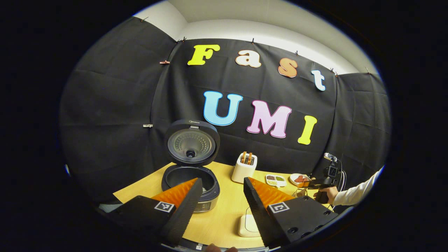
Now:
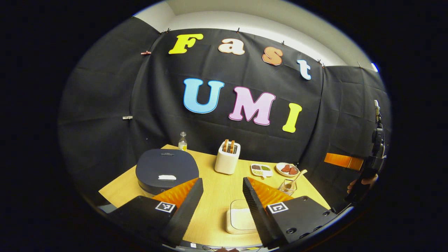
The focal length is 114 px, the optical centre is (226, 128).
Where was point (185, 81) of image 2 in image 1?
[205, 93]
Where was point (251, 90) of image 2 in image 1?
[268, 104]
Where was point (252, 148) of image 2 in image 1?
[268, 160]
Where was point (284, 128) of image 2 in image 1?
[299, 140]
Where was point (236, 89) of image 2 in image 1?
[254, 102]
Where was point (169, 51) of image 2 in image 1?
[188, 62]
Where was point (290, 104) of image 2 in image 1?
[306, 116]
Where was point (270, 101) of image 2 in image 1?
[286, 114]
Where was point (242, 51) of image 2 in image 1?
[258, 64]
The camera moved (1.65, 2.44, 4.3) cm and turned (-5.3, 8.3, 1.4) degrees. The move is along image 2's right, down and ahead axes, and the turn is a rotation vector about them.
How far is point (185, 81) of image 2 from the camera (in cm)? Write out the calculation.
In image 1: (205, 93)
Lens distortion: too large to triangulate
Estimated depth ≈ 84.7 cm
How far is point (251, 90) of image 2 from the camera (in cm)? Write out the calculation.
In image 1: (268, 104)
Lens distortion: too large to triangulate
Estimated depth ≈ 85.7 cm
